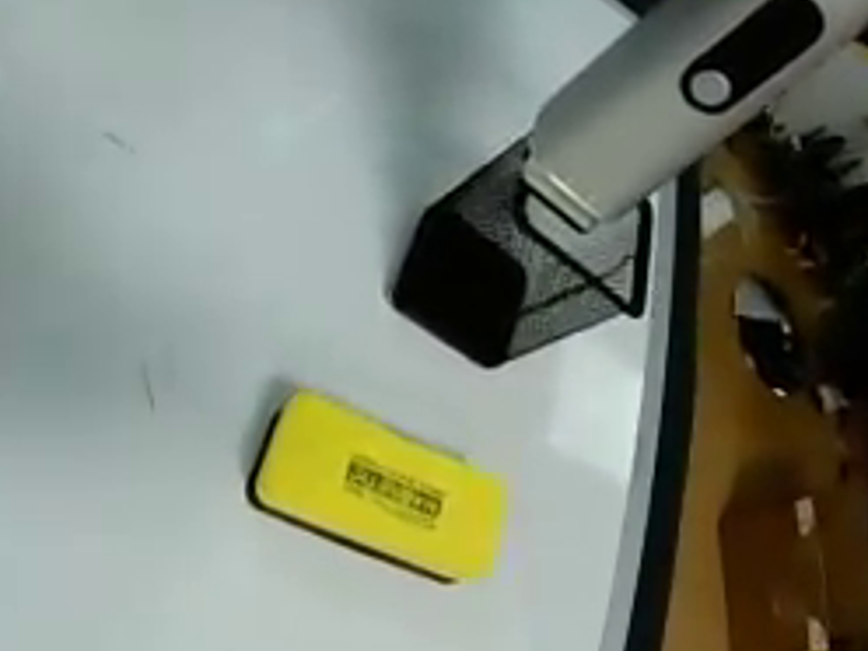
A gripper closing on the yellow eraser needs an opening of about 4.9 centimetres.
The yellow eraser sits 29.7 centimetres from the camera.
